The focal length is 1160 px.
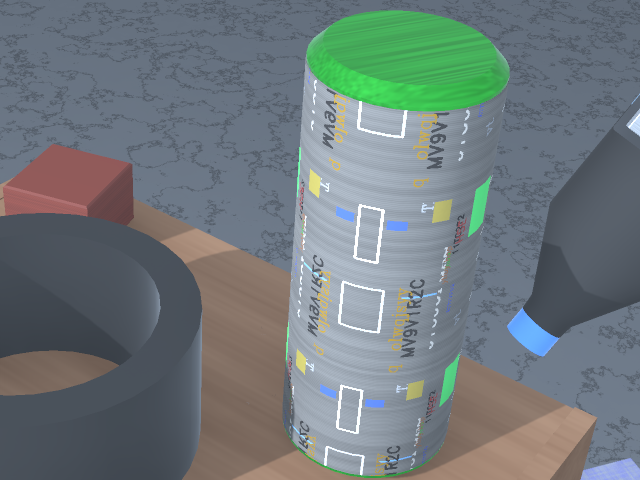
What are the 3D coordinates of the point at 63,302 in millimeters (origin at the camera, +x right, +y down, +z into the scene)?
(-85, 21, 384)

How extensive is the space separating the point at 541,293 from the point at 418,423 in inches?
15.49

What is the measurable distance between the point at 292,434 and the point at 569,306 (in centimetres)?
38.7

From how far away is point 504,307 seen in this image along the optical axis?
234.2 cm

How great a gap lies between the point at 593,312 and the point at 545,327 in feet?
0.103

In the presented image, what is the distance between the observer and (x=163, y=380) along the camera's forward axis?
1.042 ft

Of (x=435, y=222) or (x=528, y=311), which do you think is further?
(x=528, y=311)

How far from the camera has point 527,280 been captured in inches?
95.47

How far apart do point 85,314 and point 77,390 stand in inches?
3.09

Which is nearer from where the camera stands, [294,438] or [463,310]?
[463,310]

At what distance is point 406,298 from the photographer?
313 millimetres

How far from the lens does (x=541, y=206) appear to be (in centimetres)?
267.1

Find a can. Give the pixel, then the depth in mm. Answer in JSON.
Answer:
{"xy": [387, 235], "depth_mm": 302}

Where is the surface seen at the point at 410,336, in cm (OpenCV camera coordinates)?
(2.5, 2.7, 32.1)

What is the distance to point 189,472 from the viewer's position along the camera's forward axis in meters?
0.354

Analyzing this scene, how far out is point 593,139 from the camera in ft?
9.699

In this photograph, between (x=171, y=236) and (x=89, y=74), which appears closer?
(x=171, y=236)

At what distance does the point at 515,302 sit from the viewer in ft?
7.737
